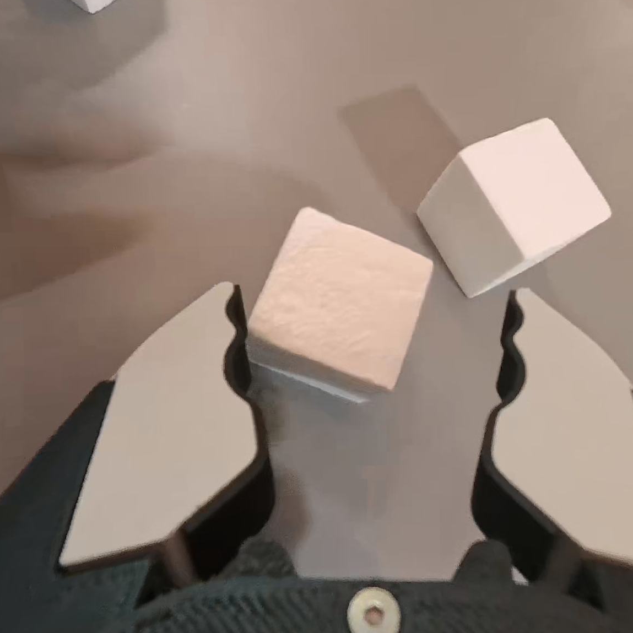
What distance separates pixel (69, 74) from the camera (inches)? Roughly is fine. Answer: ~8 in
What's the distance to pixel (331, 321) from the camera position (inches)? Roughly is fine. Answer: ~5 in
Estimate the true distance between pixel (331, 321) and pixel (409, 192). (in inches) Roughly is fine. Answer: ~4 in
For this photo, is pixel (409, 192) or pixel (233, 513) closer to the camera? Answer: pixel (233, 513)
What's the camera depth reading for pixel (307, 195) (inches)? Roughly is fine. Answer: ~8 in
